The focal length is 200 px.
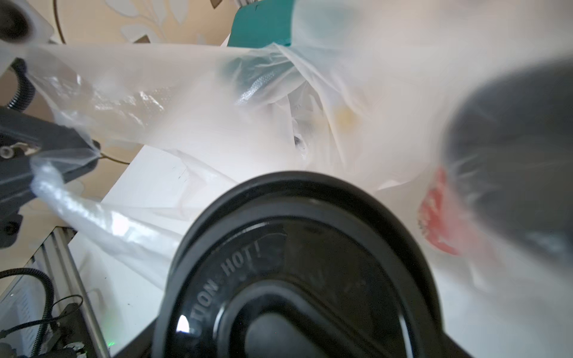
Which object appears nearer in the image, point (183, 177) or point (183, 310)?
point (183, 310)

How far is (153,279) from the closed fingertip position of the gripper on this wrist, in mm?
338

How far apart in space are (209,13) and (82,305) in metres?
0.669

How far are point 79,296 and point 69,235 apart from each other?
0.630 ft

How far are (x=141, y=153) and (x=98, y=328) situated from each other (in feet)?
1.038

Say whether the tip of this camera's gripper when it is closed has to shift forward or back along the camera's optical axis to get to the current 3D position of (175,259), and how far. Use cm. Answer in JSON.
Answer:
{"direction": "back", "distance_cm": 2.4}

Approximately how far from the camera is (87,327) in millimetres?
334

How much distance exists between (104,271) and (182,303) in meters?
0.456

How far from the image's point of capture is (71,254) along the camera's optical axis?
16.54 inches

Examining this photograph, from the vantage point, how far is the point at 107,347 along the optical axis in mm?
313

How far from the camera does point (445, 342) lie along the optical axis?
0.054 metres

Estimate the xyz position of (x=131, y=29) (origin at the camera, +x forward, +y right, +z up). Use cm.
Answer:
(43.9, -34.9, 29.8)

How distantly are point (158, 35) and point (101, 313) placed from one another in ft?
1.802

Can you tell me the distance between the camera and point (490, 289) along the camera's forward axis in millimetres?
199

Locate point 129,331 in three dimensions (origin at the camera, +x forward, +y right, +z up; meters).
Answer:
(0.310, -0.249, -0.224)

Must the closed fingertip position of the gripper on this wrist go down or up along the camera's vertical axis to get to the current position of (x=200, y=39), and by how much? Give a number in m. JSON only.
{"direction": "up", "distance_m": 0.403}

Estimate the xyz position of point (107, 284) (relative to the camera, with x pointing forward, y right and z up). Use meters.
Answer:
(0.357, -0.326, -0.181)

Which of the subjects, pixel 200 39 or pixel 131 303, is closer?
pixel 131 303

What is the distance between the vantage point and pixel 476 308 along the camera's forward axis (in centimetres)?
19.8

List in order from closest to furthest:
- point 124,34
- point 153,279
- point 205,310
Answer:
point 205,310 → point 153,279 → point 124,34

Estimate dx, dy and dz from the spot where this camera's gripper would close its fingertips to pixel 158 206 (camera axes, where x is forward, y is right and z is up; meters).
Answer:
(0.289, -0.254, -0.005)

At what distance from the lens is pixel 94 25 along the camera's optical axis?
395 millimetres

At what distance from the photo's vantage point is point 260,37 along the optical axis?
1.255 feet

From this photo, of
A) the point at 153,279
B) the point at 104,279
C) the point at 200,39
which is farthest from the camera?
the point at 200,39

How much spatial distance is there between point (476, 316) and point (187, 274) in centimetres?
27.1

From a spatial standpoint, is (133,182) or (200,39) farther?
(200,39)

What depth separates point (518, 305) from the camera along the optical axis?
0.189 metres
